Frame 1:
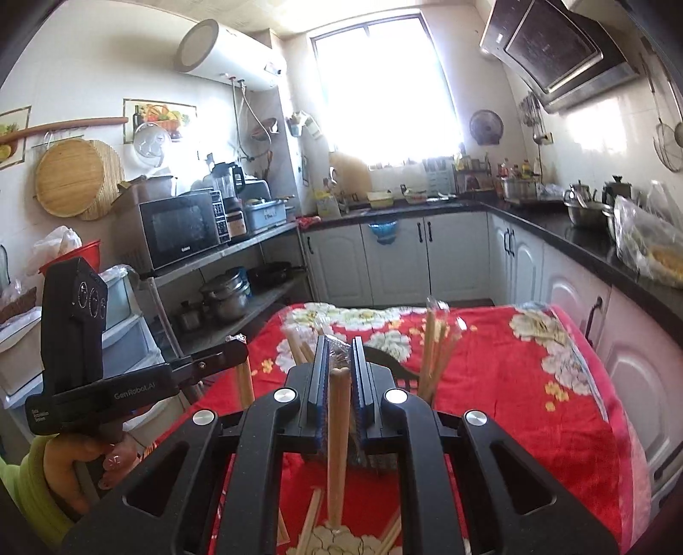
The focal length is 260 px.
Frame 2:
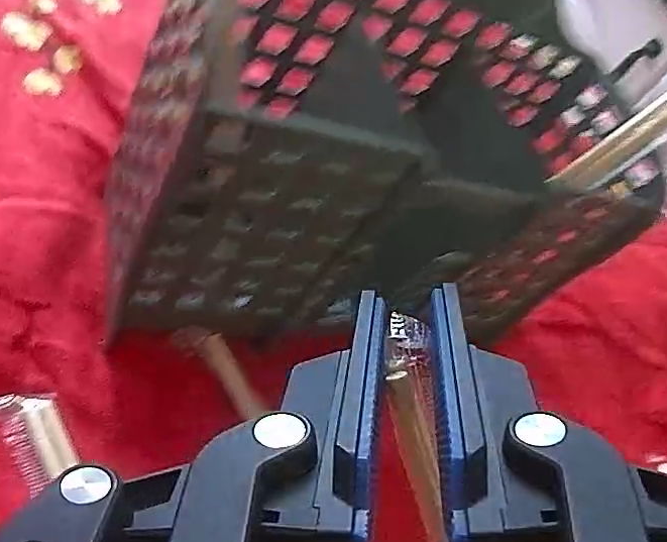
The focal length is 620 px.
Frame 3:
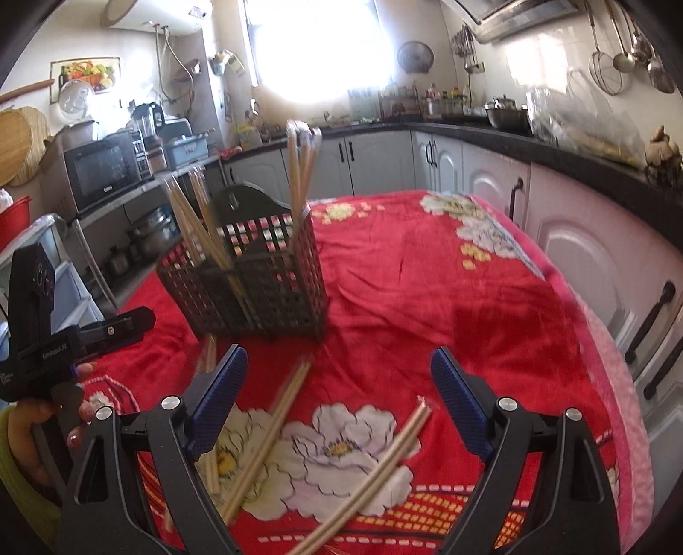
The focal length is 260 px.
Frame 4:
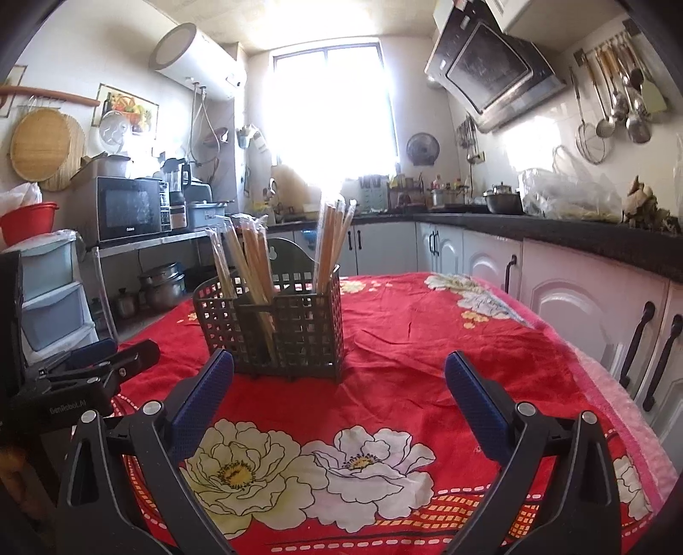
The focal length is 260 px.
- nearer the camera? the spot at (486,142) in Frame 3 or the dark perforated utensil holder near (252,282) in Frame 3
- the dark perforated utensil holder near (252,282) in Frame 3
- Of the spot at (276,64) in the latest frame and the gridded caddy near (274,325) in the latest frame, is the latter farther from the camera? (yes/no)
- no
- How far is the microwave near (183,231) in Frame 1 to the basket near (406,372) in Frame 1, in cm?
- 102.0 cm
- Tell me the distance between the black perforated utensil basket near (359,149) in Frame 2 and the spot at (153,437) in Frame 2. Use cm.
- 11.0 cm
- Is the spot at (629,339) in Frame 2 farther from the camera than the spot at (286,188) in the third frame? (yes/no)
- no
